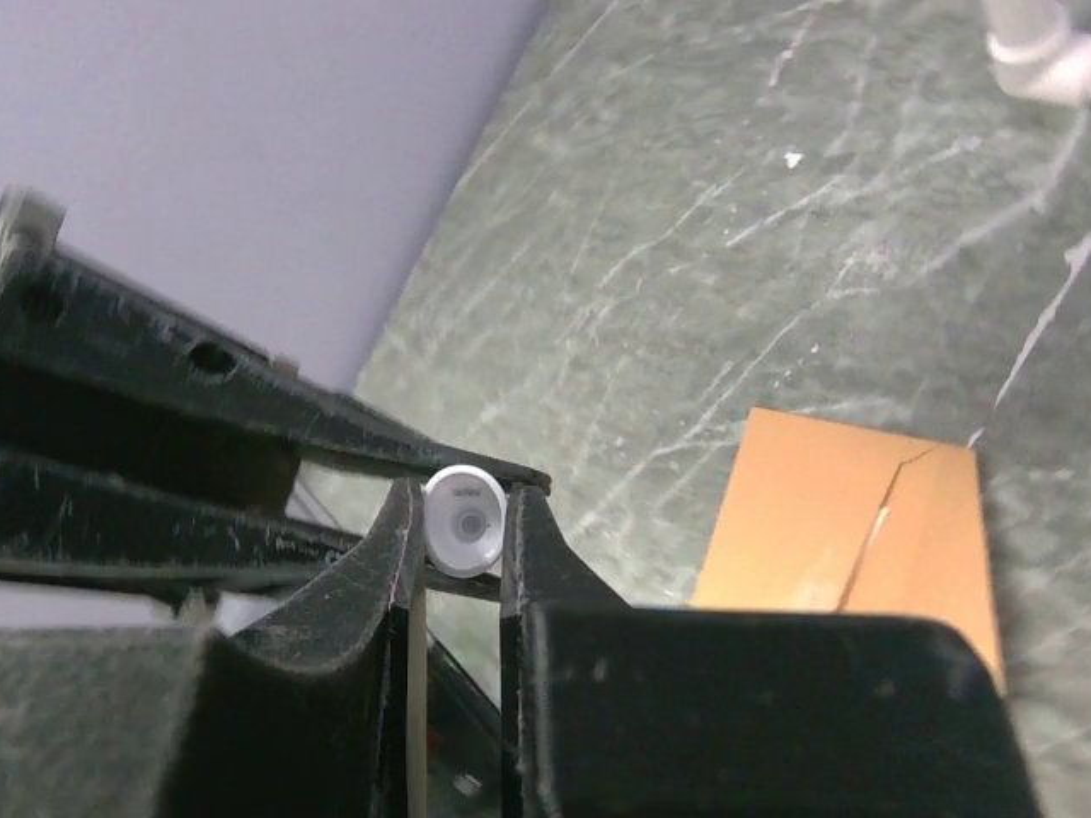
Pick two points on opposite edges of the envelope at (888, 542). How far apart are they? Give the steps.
True size: about 14.3 cm
Edges: (726, 498), (989, 570)
Size in the image = sqrt((989 - 726)^2 + (570 - 498)^2) = 273 px
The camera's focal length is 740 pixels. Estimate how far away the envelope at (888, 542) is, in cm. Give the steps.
Depth = focal length * true size / size in the image = 740 * 14.3 / 273 = 38.8 cm
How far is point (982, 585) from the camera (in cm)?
34.7
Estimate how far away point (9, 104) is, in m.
0.505
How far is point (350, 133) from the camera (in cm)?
66.0
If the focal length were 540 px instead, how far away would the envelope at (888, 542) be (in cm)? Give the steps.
Depth = focal length * true size / size in the image = 540 * 14.3 / 273 = 28.3 cm
